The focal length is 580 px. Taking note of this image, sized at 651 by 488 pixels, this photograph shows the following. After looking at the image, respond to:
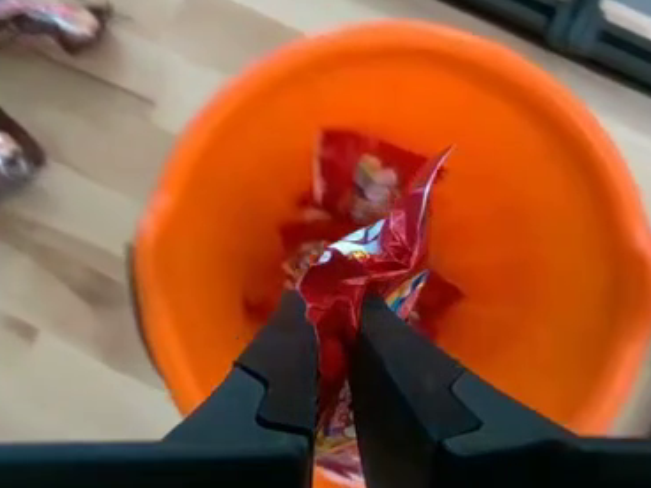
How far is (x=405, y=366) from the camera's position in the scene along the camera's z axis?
0.08 m

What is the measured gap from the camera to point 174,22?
0.33 meters

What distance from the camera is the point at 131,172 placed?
1.060 ft

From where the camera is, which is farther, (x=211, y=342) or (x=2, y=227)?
(x=2, y=227)

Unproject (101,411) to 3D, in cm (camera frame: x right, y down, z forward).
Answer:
(-12.3, 9.2, 31.2)

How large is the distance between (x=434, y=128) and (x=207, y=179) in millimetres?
99

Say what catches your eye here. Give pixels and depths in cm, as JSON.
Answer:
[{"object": "red candy packet", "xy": [370, 243], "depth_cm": 11.7}]

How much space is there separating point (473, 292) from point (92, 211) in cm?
21.3

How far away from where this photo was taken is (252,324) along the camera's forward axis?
276 millimetres

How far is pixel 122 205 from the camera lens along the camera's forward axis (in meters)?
0.32

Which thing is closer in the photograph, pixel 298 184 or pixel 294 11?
pixel 298 184

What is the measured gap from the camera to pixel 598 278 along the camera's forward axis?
204 millimetres

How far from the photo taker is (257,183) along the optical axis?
0.808ft

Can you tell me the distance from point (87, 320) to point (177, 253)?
0.15m

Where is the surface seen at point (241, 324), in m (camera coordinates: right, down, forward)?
(-0.039, 0.037, 0.263)

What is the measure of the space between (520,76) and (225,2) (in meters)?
0.20

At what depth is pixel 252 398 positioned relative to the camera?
0.07 m

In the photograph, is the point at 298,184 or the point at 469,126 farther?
the point at 298,184
